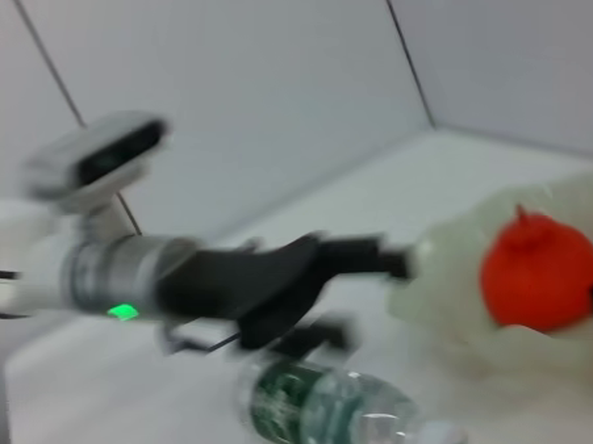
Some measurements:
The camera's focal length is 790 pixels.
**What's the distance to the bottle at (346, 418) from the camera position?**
Approx. 484 millimetres.

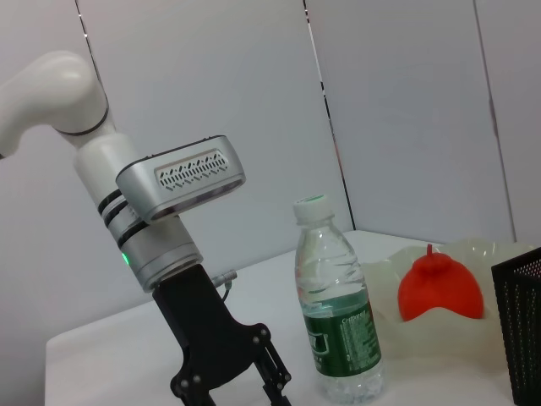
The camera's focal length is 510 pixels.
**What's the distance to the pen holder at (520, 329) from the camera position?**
Approx. 361 millimetres.

